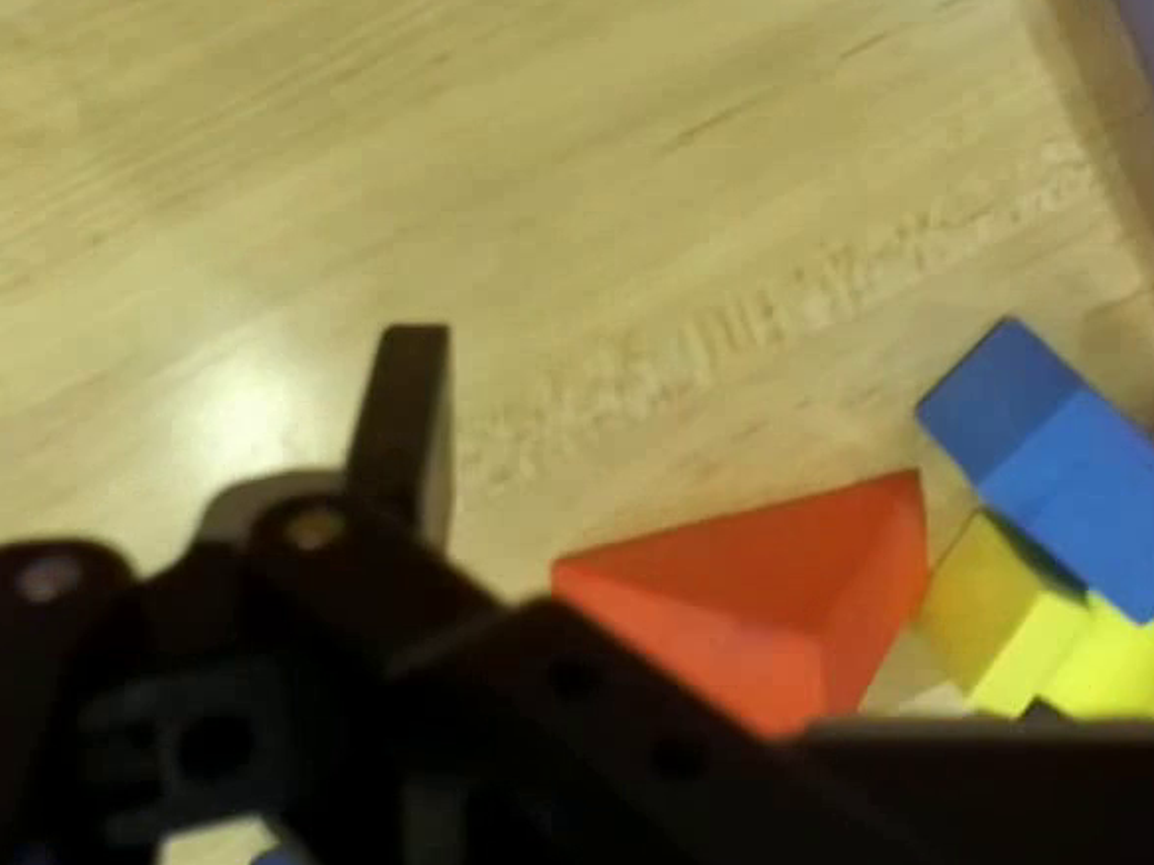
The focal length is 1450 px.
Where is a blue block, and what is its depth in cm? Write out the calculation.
Location: (1070, 471)
Endpoints: (1025, 533), (1126, 420)
Size in the image = sqrt((1126 - 1025)^2 + (533 - 420)^2) = 152 px
True size ≈ 3.7 cm
Distance = focal length * true size / size in the image = 1450 * 3.7 / 152 = 35.3 cm
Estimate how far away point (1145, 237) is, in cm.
37.7
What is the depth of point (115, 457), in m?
0.334
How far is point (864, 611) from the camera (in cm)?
36.3
